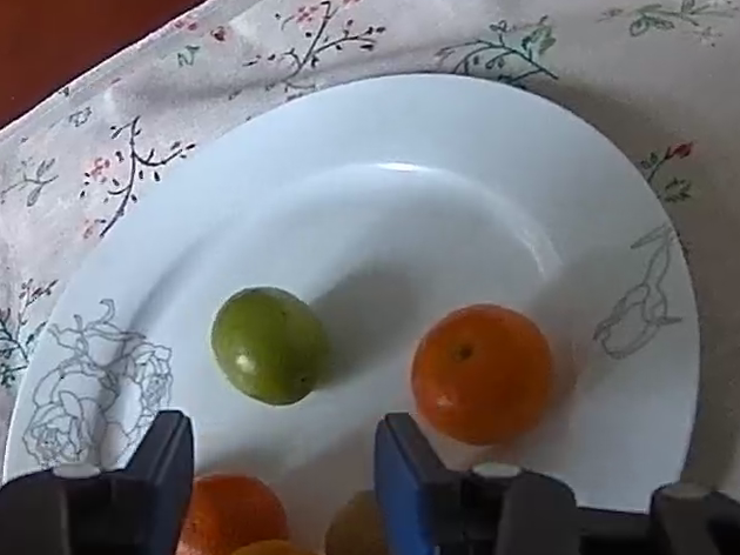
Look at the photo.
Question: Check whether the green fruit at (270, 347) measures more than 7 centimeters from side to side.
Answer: no

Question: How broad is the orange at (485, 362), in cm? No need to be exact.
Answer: Looks like 3 centimeters.

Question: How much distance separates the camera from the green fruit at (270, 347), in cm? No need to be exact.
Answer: I'd say 22 centimeters.

